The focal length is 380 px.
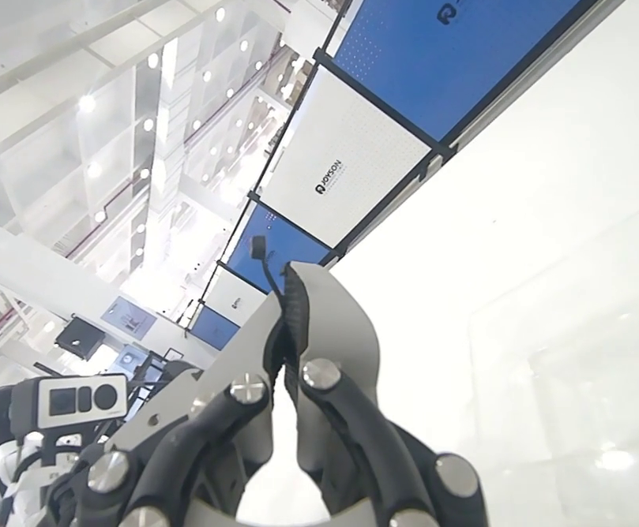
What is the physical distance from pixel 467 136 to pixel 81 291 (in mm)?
5126

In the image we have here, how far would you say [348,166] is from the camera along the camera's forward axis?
2704 millimetres

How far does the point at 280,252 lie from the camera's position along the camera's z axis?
11.469 feet

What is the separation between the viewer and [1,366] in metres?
6.221

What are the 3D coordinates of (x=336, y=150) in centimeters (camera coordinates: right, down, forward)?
(13.1, -79.3, 265.0)

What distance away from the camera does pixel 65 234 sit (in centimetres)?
646.8

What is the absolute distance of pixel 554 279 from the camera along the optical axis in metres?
0.234

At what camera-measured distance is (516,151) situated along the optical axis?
379 mm

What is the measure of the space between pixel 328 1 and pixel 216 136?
3800mm

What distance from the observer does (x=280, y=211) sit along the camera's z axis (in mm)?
3178

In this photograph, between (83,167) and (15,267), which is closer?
(15,267)

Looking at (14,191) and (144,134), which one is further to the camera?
(144,134)

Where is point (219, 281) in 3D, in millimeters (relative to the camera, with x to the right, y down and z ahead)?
(-1114, 217, 4011)

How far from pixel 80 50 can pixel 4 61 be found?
1.019m

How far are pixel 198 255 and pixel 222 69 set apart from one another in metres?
3.776

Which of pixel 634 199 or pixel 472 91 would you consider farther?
pixel 472 91

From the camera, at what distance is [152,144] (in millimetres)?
7131

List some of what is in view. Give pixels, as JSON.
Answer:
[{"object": "zip tie", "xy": [264, 260]}]
